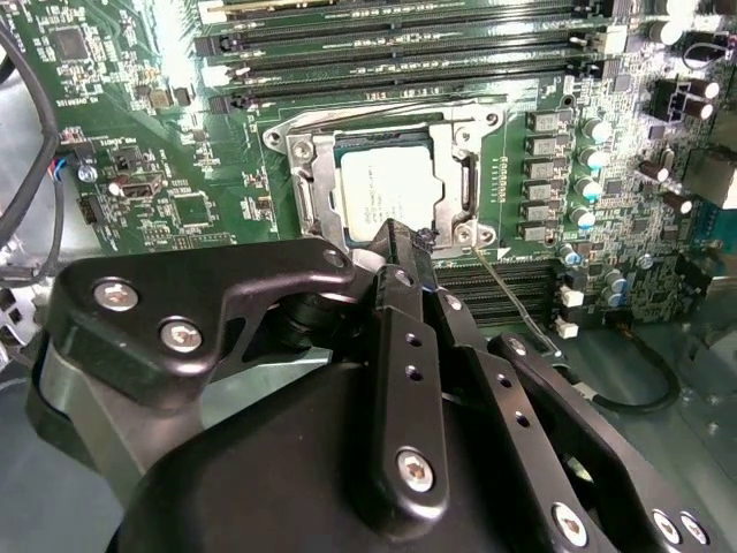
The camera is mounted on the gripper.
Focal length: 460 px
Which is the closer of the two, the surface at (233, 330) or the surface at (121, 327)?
the surface at (121, 327)
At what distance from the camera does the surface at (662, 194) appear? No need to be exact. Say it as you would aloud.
twenty-one centimetres
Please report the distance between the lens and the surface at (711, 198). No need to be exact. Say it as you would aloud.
nineteen centimetres
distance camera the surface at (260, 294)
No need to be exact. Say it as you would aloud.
nine centimetres
